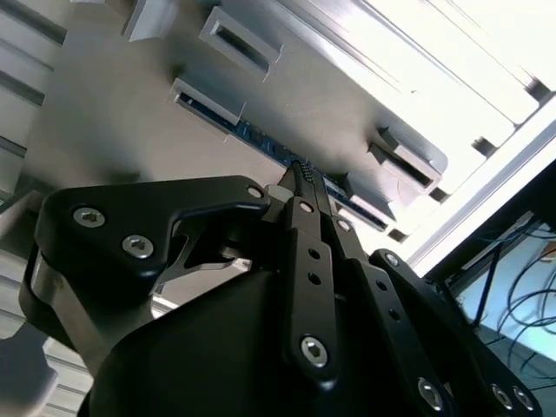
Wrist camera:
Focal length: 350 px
[request] Distance from camera: which is greater, the surface at <403, 325> or the surface at <535, 323>?
[reply] the surface at <535, 323>
[request] What's the camera depth reading for the surface at <296, 221> in centimetres?
[reply] 11.2cm
[request] I'm trying to figure out how much farther back the surface at <525, 209> is than the surface at <421, 284>. Any idea in centimetres?
[reply] 84.9cm
